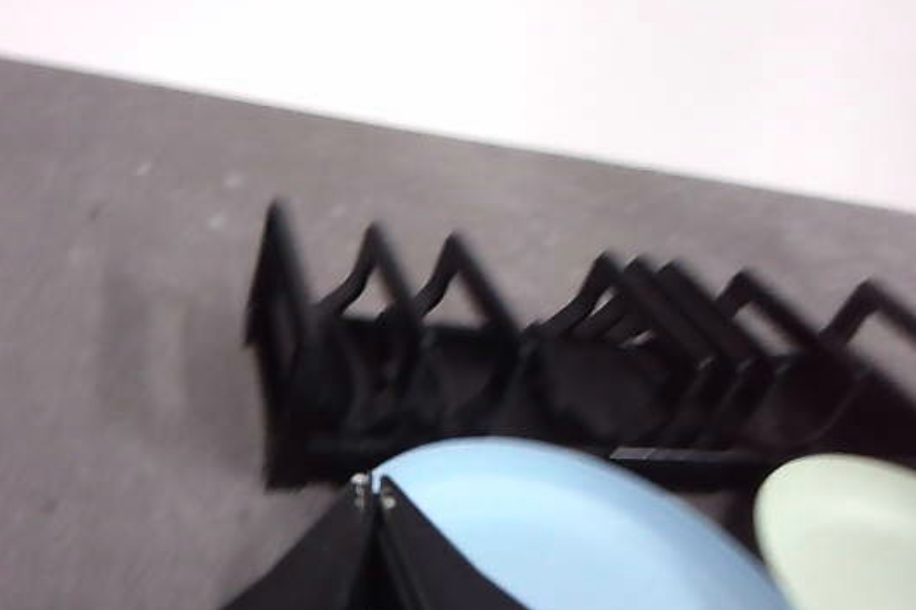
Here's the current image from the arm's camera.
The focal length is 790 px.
Euclidean distance, fingertips → the blue plate at (567, 534) in centimetres?
Answer: 25.1 cm
Is the green plate at (845, 569) within a radius of 60 cm around the gripper fingertips? Yes or no?
Answer: Yes
